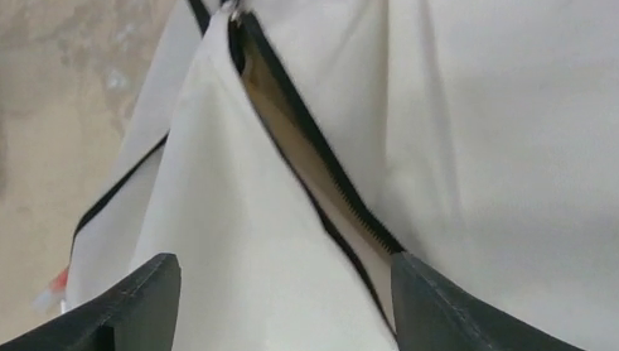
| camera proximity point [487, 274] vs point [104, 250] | point [487, 274] |
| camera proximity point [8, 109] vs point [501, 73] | point [501, 73] |
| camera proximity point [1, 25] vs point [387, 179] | point [387, 179] |
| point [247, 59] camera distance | 251 mm |
